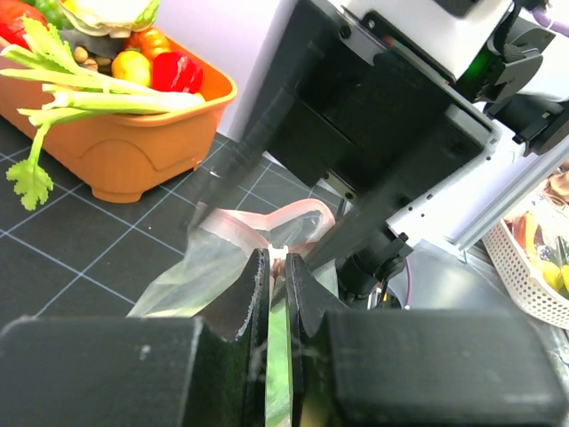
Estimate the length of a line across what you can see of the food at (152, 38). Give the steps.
Physical size ≈ 5.2 cm
Opposite edges: (144, 55), (157, 29)
Size in the image = √((157 - 144)² + (55 - 29)²) = 29 px
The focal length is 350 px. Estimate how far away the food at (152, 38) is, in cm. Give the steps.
Distance = focal length · physical size / size in the image = 350 · 5.2 / 29 = 62.8 cm
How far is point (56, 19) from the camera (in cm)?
53.3
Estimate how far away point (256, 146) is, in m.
0.172
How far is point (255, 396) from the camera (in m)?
0.066
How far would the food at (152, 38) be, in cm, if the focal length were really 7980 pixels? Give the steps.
Distance = focal length · physical size / size in the image = 7980 · 5.2 / 29 = 1430.9 cm
